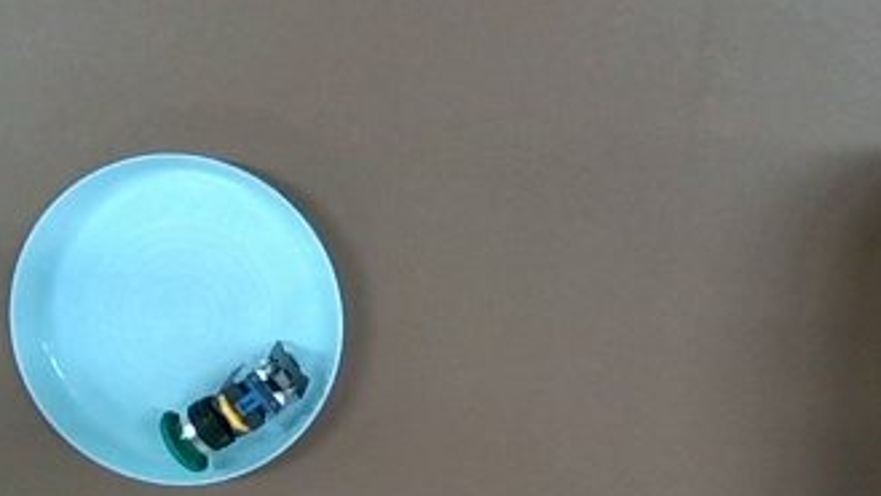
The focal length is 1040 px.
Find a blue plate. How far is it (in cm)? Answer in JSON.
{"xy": [167, 269], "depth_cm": 58.1}
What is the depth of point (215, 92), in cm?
56.9
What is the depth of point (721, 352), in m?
0.574
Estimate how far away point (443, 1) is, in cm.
55.7
